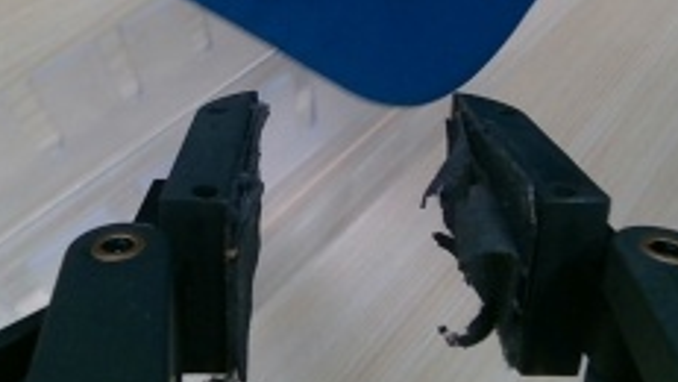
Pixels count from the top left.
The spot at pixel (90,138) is 0.015 meters above the tabletop.
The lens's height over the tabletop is 0.231 meters.
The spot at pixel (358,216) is 0.000 meters above the tabletop.
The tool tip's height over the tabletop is 0.141 meters.
